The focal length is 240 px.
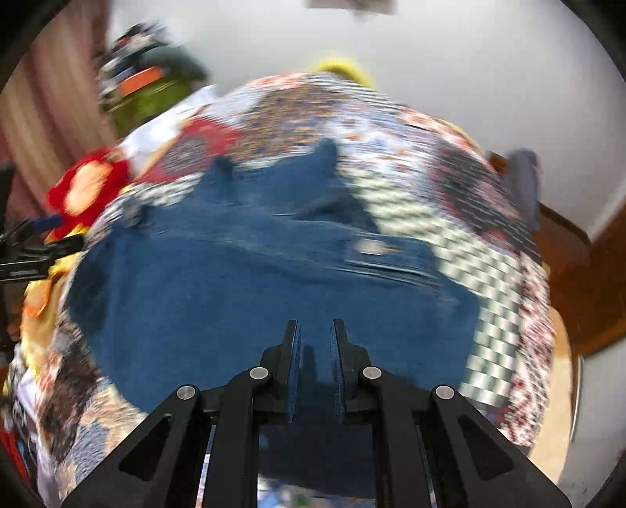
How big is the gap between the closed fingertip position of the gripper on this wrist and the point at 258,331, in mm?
79

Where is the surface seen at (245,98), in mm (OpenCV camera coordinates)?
(-164, -388, 451)

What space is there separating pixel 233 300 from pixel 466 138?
2.030 ft

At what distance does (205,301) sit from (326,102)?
0.448 m

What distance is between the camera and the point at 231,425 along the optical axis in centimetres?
5.2

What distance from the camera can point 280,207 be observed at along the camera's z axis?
0.763ft

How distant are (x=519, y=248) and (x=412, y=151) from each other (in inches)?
9.77

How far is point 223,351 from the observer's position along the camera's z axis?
0.184 metres

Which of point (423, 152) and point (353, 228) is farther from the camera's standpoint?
point (423, 152)

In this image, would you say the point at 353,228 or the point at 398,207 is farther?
the point at 398,207

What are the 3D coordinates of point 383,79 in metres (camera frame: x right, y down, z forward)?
(0.348, -0.948, 0.940)

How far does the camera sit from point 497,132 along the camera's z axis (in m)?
0.893

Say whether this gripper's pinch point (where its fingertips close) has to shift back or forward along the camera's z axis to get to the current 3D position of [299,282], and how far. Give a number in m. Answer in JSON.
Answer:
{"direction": "forward", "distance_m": 0.067}

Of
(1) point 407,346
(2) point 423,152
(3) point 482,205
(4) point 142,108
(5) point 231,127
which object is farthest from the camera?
(4) point 142,108

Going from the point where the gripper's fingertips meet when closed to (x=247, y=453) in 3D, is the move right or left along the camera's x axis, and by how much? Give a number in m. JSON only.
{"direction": "left", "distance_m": 0.018}

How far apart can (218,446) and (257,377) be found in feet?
0.099

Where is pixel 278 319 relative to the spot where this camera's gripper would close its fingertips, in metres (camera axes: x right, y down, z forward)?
(-0.031, 0.009, 0.061)

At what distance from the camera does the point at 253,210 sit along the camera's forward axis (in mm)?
220

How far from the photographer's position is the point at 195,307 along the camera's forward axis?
20.1 centimetres

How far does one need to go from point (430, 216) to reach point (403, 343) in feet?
0.566

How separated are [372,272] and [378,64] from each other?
1252mm

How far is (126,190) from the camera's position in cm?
36.7

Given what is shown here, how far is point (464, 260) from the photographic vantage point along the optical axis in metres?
0.246

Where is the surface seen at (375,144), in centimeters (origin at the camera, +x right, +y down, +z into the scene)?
(10.8, -21.7, 39.3)

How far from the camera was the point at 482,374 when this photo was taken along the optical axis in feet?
0.587

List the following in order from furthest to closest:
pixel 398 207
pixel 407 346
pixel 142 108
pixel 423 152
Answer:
1. pixel 142 108
2. pixel 423 152
3. pixel 398 207
4. pixel 407 346

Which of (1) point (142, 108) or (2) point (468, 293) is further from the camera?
(1) point (142, 108)
